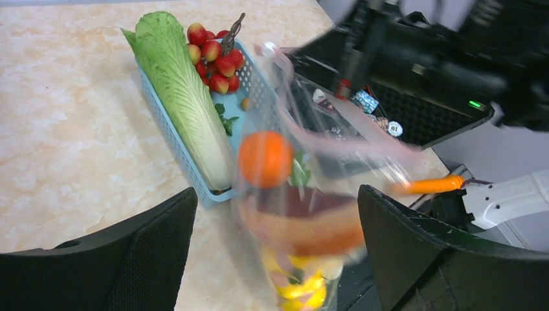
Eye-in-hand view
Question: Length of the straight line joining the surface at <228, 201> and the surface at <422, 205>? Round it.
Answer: About 46 centimeters apart.

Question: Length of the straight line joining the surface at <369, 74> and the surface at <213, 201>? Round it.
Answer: About 29 centimeters apart.

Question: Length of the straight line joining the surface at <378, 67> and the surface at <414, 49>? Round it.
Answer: About 3 centimeters apart.

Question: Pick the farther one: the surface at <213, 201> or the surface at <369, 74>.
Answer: The more distant is the surface at <213, 201>.

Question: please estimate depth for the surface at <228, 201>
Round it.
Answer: Roughly 49 centimeters from the viewpoint.

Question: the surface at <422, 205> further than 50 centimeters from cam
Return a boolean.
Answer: True

